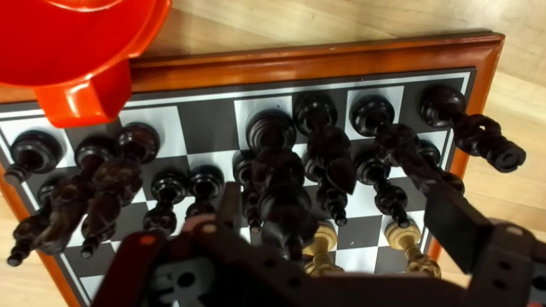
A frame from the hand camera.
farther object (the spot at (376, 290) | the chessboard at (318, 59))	The chessboard at (318, 59)
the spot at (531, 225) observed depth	349 millimetres
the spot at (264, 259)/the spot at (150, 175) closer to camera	The spot at (264, 259)
